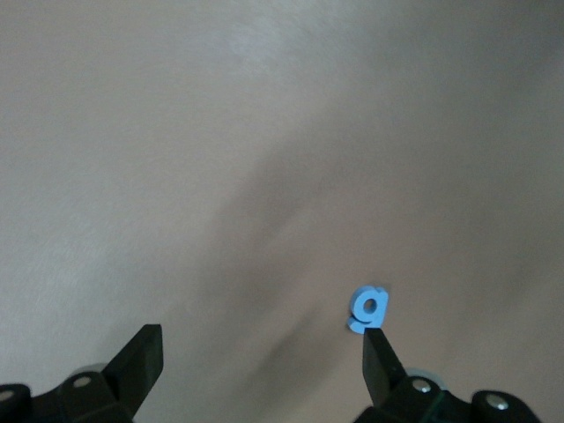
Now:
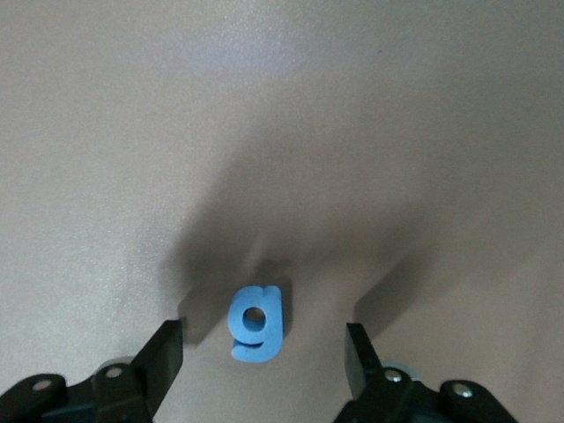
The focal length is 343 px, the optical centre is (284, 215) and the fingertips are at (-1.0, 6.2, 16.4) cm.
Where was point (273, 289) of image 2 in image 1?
[381, 289]
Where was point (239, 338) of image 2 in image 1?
[358, 317]
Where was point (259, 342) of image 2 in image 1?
[369, 321]
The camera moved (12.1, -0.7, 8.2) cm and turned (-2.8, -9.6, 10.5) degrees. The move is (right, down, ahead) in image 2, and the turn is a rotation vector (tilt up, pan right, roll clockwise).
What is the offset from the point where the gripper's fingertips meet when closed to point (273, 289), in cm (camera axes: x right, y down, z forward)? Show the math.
Match in image 1: (381, 289)
Lens distortion: small
With the camera's turn undone = (381, 289) rotated by (2.8, 9.6, -10.5) degrees = (457, 251)
Disparity in x = 457 - 273 = 184 px
Pixels from centre = 457 - 284 = 173 px
Depth = (focal length * move right - pixels from centre * move ahead) / disparity = (343 * 12.1 - 173 * 8.2) / 184 = (4150.3 - 1418.6) / 184 = 2731.7 / 184 = 14.8 cm
Right of the camera = (x - centre x) * depth / focal length = (273 - 284) * 14.8 / 343 = -0.5 cm
Down from the camera = (y - centre y) * depth / focal length = (289 - 215) * 14.8 / 343 = 3.2 cm
From the fingertips = (right, down, depth) - fingertips = (-0.5, 3.2, 14.8) - (-1.0, 6.2, 16.4) = (0.5, -3.0, -1.6) cm
Would the fingertips close on that exact spot? no
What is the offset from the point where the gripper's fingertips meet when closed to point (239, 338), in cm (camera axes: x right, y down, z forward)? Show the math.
Match in image 1: (358, 317)
Lens distortion: small
With the camera's turn undone = (358, 317) rotated by (2.8, 9.6, -10.5) degrees = (436, 283)
Disparity in x = 436 - 239 = 197 px
Pixels from centre = 436 - 284 = 152 px
Depth = (focal length * move right - pixels from centre * move ahead) / disparity = (343 * 12.1 - 152 * 8.2) / 197 = (4150.3 - 1246.4) / 197 = 2903.9 / 197 = 14.7 cm
Right of the camera = (x - centre x) * depth / focal length = (239 - 284) * 14.7 / 343 = -1.9 cm
Down from the camera = (y - centre y) * depth / focal length = (338 - 215) * 14.7 / 343 = 5.3 cm
From the fingertips = (right, down, depth) - fingertips = (-1.9, 5.3, 14.7) - (-1.0, 6.2, 16.4) = (-0.9, -0.9, -1.7) cm
Would the fingertips close on that exact spot? maybe
